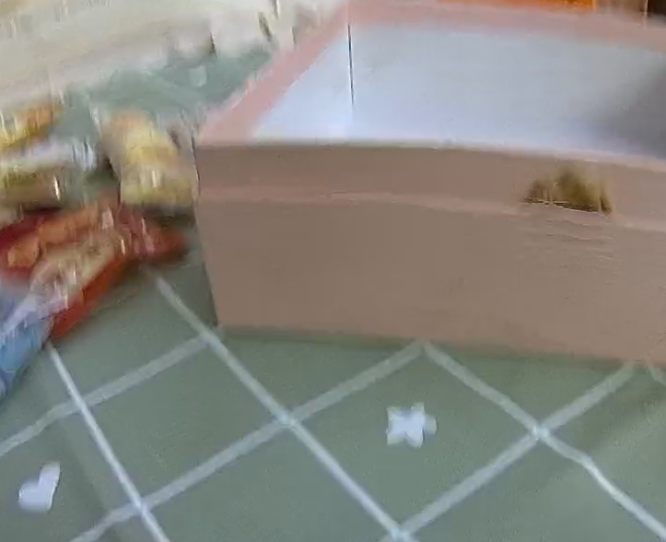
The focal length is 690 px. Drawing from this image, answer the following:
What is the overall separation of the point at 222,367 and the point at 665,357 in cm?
13.8

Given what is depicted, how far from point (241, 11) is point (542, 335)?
0.426m

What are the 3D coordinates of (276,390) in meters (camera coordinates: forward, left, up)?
(0.201, 0.017, -0.035)

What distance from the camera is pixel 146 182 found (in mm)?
285

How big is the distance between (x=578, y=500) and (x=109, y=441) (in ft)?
0.435

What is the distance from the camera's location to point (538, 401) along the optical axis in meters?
0.186

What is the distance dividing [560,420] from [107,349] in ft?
0.489

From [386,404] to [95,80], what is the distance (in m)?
0.418

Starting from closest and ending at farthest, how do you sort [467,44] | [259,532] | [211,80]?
[259,532], [467,44], [211,80]

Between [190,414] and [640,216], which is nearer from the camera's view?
[640,216]

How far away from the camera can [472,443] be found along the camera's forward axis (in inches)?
6.94

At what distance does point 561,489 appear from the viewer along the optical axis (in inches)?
6.31

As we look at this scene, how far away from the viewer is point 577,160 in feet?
0.559

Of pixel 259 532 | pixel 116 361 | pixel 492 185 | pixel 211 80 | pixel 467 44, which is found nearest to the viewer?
pixel 259 532

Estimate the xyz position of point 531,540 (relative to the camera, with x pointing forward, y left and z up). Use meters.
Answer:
(0.149, -0.047, -0.063)

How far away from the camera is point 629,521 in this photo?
0.490 ft

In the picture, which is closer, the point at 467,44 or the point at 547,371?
the point at 547,371

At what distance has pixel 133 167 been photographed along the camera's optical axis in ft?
0.977

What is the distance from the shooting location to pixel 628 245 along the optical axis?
6.97 inches

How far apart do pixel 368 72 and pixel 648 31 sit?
146 mm

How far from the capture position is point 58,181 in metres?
0.306

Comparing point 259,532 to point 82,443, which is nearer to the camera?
point 259,532

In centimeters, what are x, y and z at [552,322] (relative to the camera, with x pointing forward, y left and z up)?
(19.8, -6.5, -1.4)
